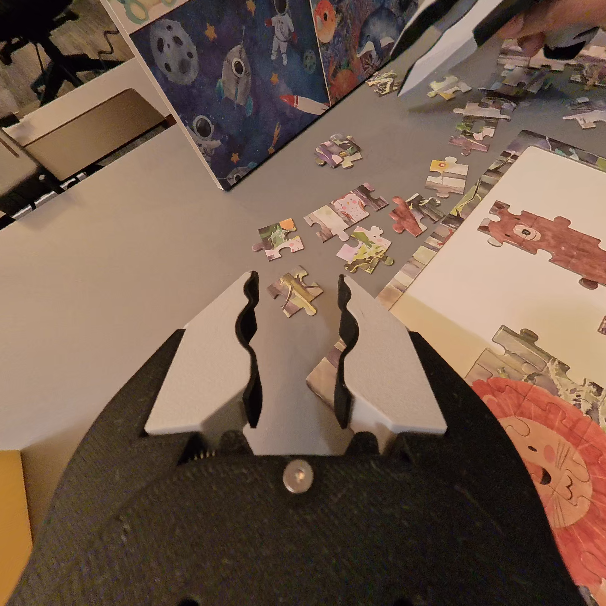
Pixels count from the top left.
(1) Which is nearer to the camera, would you say: the grey table near (x=131, y=262) or the white puzzle tray near (x=491, y=311)? Answer in a sentence.
Solution: The white puzzle tray is nearer the lens.
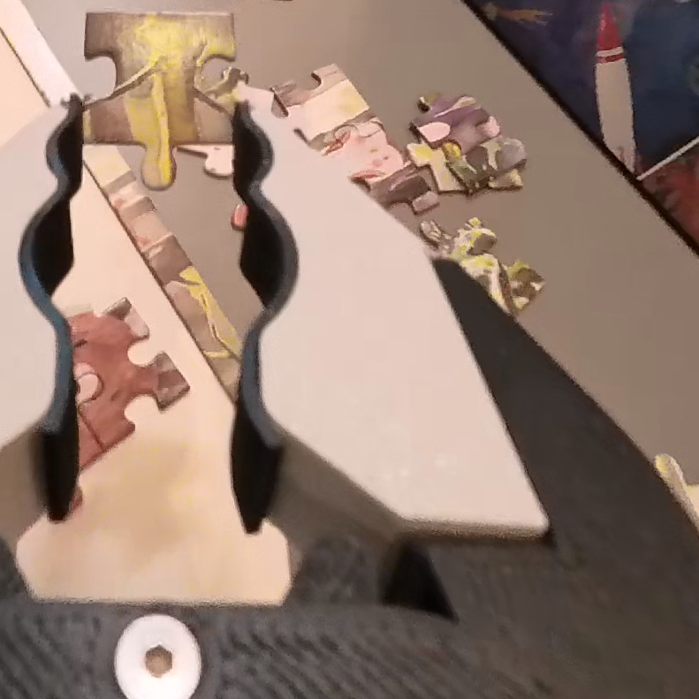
(2) Which is nearer to the camera, would you say: the spot at (x=40, y=643) or the spot at (x=603, y=259)? Answer in a sentence.
Solution: The spot at (x=40, y=643) is nearer the lens.
